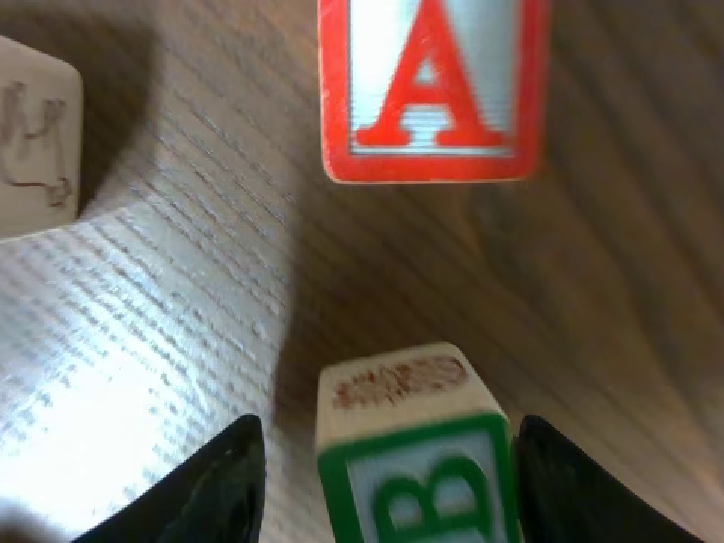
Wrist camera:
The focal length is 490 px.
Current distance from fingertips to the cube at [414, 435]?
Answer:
Something like 23 millimetres.
